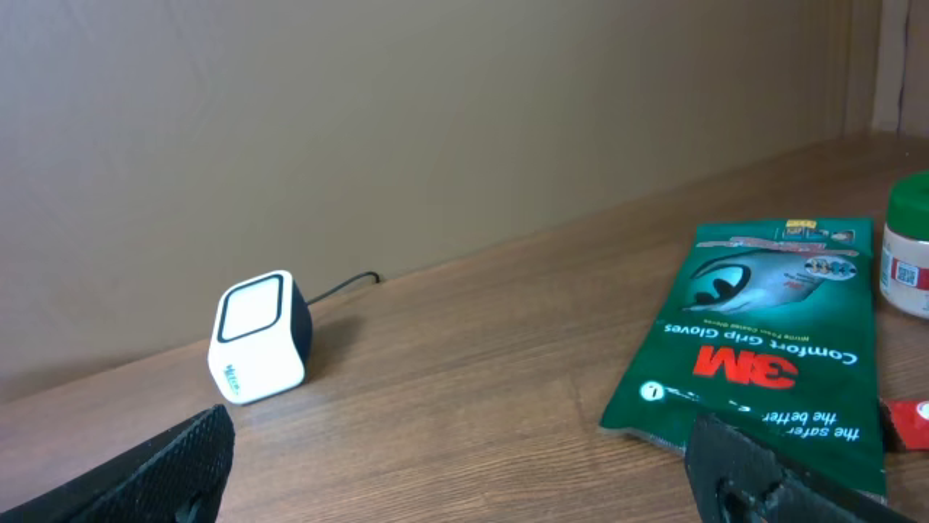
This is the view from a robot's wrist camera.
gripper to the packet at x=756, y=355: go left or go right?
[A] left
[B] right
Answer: B
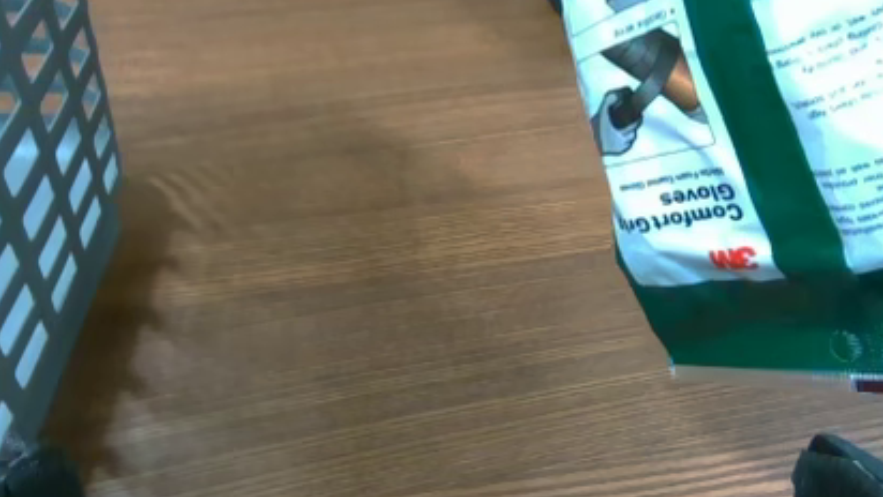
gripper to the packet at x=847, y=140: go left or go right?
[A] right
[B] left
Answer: A
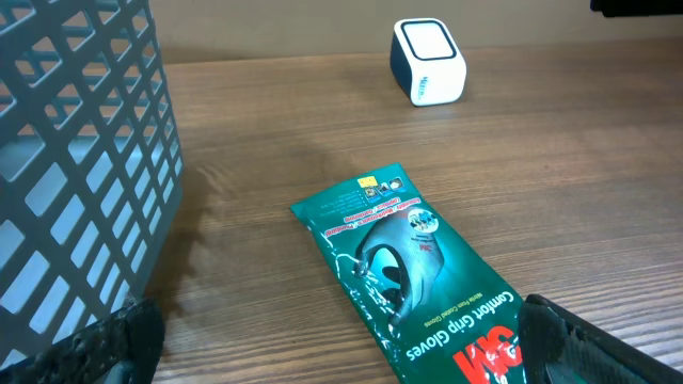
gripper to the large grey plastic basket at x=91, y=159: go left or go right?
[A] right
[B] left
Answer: B
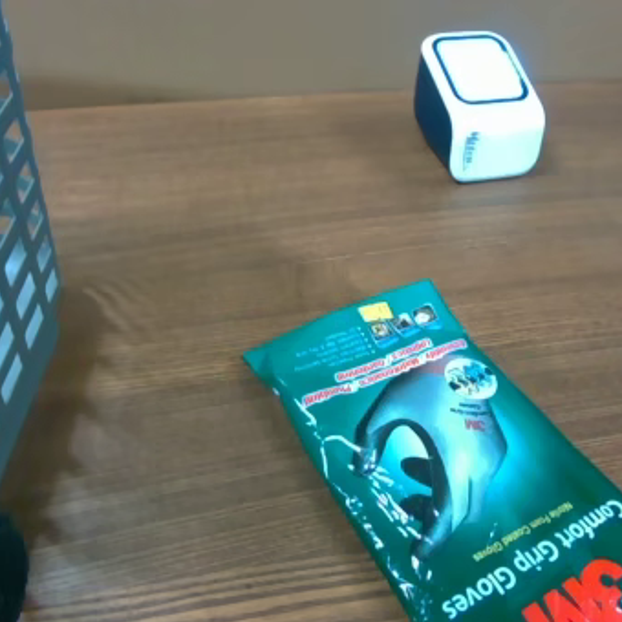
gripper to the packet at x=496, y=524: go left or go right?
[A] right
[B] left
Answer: A
